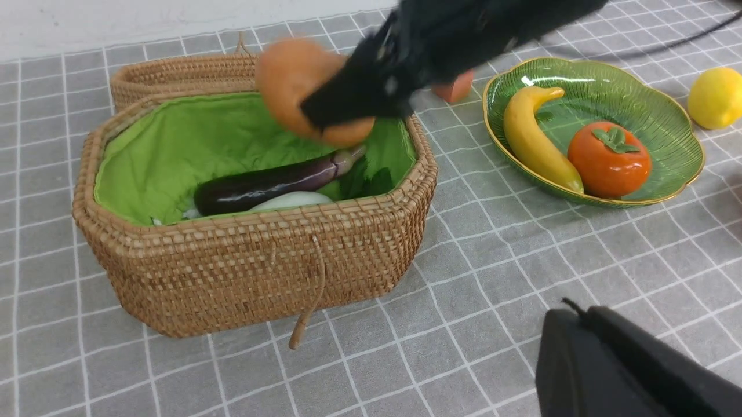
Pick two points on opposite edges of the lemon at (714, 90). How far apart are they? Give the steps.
Physical span ~ 8.0 cm
Opposite edges: (714, 68), (714, 130)
Apparent span = 130 - 68 = 62 px
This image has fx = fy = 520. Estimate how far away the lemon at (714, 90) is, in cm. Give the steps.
Distance from the camera = focal length * physical span / apparent span = 520 * 8.0 / 62 = 67.1 cm
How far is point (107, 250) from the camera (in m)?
0.367
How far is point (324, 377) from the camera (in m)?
0.437
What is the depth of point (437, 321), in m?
0.483
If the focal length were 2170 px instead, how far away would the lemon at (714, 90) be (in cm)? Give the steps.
Distance from the camera = focal length * physical span / apparent span = 2170 * 8.0 / 62 = 280.0 cm
